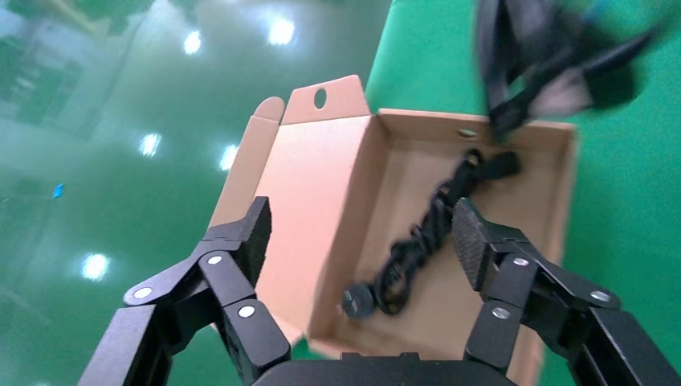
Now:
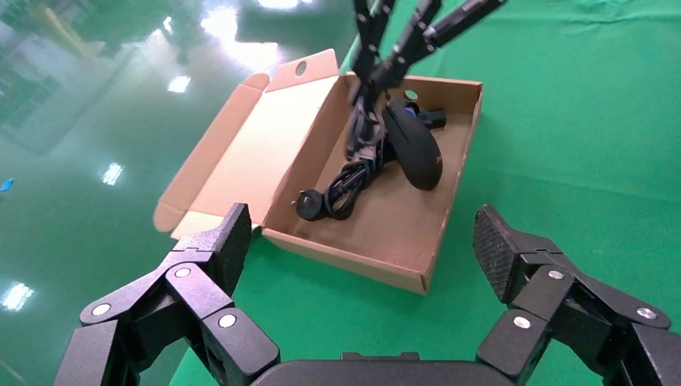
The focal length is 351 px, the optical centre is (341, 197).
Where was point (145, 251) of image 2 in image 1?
hidden
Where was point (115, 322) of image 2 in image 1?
on the gripper
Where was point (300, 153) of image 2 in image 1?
[338, 231]
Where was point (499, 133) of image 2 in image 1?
[596, 187]
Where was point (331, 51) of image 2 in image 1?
[354, 78]
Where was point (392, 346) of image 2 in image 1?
out of view
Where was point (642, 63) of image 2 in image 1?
out of view
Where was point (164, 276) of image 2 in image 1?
on the gripper
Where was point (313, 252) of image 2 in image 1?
hidden
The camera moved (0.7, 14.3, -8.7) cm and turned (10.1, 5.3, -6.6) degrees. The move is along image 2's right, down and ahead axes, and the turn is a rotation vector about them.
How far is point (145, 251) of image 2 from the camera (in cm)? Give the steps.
In image 1: hidden, so can't triangulate
Depth ≈ 47.7 cm
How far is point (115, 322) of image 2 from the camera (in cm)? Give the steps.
In image 1: it moves with the camera, so can't triangulate
Depth ≈ 8.5 cm
